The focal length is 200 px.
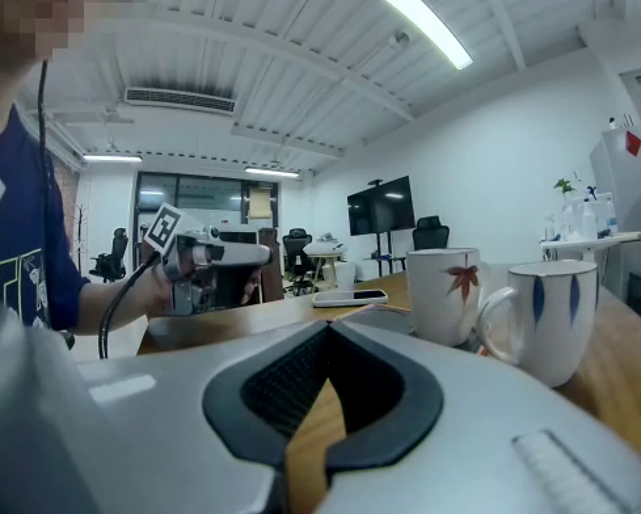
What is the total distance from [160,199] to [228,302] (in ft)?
16.679

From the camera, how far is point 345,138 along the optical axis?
3.433 m

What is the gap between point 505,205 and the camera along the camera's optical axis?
1.633 metres

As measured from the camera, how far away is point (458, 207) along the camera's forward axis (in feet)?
7.001

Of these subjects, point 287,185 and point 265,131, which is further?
point 287,185

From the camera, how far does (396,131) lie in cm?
272.7

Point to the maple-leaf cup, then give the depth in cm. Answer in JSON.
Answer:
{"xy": [445, 290], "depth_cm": 16.8}

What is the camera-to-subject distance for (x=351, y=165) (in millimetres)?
3700

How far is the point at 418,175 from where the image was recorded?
99.79 inches

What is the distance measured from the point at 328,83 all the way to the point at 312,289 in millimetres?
3105

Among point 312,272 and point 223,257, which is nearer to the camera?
point 223,257

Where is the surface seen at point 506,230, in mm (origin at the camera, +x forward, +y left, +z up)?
(1664, -2062, 225)

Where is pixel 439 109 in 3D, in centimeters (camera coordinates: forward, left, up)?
(205.2, -171.4, 206.3)

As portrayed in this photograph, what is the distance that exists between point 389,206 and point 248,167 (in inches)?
136.69

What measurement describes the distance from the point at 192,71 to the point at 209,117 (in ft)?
2.353

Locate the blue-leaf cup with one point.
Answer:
(549, 315)

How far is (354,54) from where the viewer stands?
4.923ft

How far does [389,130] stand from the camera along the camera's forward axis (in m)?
2.864
